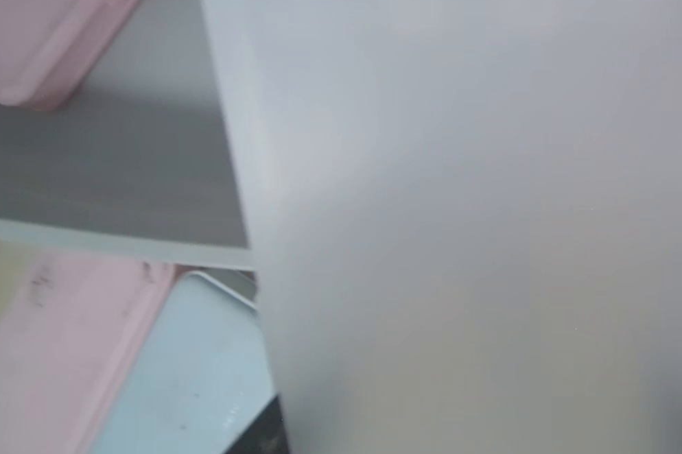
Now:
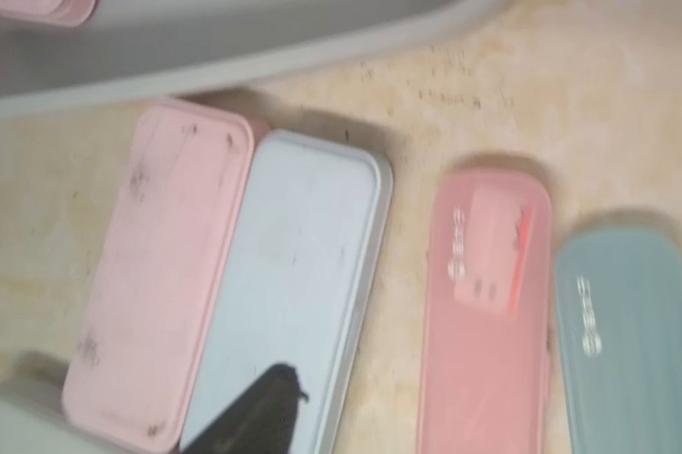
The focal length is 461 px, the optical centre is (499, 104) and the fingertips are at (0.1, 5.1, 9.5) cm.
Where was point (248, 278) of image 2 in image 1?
[129, 427]
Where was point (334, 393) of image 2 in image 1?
out of view
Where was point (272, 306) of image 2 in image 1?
out of view
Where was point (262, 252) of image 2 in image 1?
[151, 410]
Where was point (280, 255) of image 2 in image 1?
[169, 418]
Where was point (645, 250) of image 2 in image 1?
out of view
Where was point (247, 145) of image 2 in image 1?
[164, 276]
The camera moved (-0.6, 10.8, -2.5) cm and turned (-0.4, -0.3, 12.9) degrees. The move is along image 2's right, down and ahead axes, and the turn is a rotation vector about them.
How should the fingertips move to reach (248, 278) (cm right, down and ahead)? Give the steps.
Same point in image 1: (129, 427)
Lens distortion: small
With the camera's turn undone = (129, 427) rotated by (0.4, 0.3, -12.9) degrees = (215, 494)
Shift in y = 494 − 278 = 216 px
Pixels from centre = 494 − 104 = 390 px
Depth = (focal length × move down − pixels from centre × move ahead) ÷ shift = (461 × 10.8 − 390 × (-2.5)) ÷ 216 = (4978.8 − (-975)) ÷ 216 = 5953.8 ÷ 216 = 27.6 cm
Right of the camera ≈ -15.0 cm
Down from the camera ≈ 9.7 cm
From the fingertips = (right, down, depth) − fingertips = (-15.0, 9.7, 27.6) − (0.1, 5.1, 9.5) = (-15.1, 4.6, 18.1) cm
Between the fingers? no
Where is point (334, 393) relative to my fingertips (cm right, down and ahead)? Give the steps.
Same point in image 1: out of view, so can't triangulate
Depth by eye ≈ 27.0 cm
Right of the camera ≈ -9.7 cm
Down from the camera ≈ 15.8 cm
From the fingertips = (right, down, depth) − fingertips = (-9.7, 15.8, 27.0) − (0.1, 5.1, 9.5) = (-9.8, 10.7, 17.5) cm
Between the fingers? no
